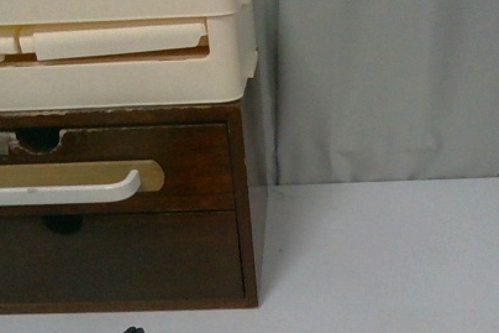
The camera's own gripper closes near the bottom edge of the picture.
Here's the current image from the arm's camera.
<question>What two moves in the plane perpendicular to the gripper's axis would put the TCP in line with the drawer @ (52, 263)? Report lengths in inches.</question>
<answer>9.2 left, then 8.0 down</answer>
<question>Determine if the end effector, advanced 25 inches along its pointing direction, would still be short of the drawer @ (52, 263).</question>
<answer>No</answer>
